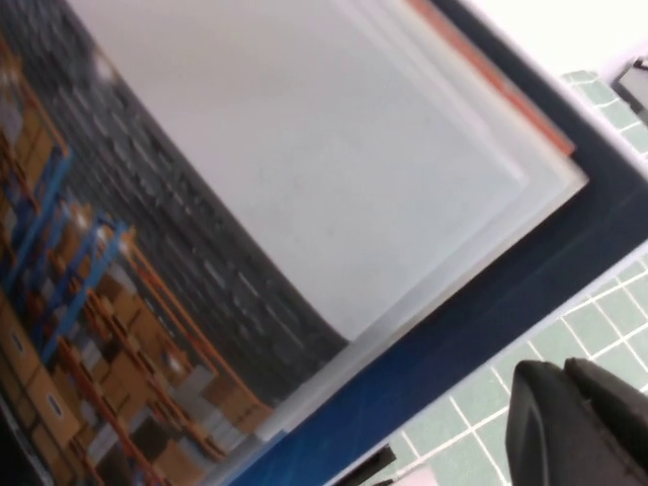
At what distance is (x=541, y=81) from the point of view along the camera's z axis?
11.3cm

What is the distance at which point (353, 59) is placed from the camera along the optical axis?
11.0cm

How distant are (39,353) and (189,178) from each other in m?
0.086

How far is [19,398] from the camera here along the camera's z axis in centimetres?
19.4

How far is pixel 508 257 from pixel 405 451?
0.280m

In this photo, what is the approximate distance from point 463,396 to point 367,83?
0.339m

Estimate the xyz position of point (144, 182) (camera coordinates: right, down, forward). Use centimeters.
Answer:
(-4.2, -1.5, 14.3)

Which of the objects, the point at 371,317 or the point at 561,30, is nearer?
the point at 371,317

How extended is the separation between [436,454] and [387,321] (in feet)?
0.943

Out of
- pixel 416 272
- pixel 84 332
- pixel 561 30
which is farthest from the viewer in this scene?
pixel 561 30

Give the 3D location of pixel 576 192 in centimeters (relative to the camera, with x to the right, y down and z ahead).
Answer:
(4.5, -1.0, 11.2)

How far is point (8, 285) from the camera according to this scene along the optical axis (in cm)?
18.8

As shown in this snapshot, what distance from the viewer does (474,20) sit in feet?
0.377

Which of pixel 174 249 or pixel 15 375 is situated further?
pixel 15 375

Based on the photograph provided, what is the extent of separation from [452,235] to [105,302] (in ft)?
0.312

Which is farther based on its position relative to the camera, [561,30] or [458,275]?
[561,30]

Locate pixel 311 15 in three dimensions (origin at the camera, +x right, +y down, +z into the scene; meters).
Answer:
(-0.003, -0.043, 0.113)

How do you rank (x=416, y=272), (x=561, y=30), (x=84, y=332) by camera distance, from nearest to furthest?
(x=416, y=272), (x=84, y=332), (x=561, y=30)

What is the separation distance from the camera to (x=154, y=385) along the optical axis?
15.5 centimetres

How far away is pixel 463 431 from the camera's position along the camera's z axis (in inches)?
15.58

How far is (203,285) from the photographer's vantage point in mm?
139

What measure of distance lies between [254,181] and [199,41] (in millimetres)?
31

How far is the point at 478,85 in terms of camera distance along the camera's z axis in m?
0.106
